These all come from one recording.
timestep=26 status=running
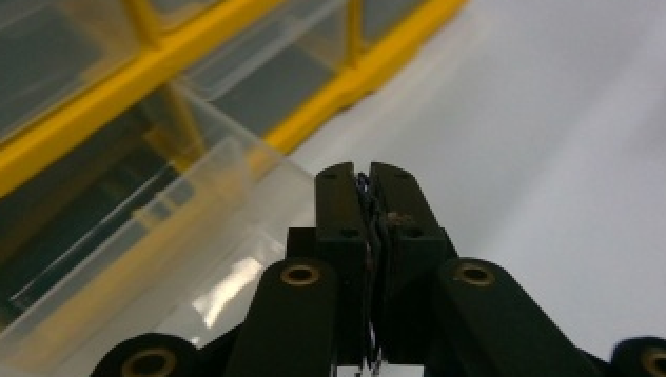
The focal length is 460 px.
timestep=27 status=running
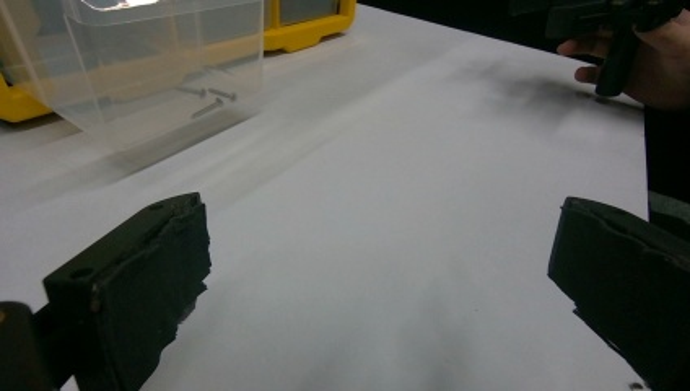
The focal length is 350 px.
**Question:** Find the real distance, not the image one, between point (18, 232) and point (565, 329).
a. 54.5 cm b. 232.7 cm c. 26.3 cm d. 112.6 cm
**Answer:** c

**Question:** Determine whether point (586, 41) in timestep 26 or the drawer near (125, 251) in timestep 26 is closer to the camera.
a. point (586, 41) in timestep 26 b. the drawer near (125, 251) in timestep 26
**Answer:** b

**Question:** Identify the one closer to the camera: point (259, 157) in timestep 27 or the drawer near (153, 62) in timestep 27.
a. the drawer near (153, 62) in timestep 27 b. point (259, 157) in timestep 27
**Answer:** a

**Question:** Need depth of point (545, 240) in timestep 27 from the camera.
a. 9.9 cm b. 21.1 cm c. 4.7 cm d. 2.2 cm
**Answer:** b

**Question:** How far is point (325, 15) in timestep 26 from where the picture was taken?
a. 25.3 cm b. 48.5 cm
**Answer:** a

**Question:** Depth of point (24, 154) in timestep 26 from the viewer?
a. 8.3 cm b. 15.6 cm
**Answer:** b

